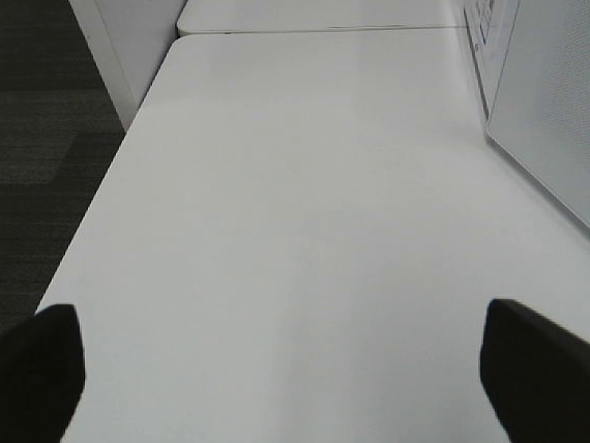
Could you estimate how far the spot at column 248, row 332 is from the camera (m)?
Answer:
0.366 metres
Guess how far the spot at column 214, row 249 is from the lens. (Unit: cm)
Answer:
41.8 centimetres
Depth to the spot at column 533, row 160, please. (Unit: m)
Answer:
0.440 metres
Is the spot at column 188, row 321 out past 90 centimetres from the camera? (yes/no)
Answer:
No
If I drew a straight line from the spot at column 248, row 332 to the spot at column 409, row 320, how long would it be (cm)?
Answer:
11.3 centimetres
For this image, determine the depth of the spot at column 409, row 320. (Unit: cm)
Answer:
36.3 centimetres
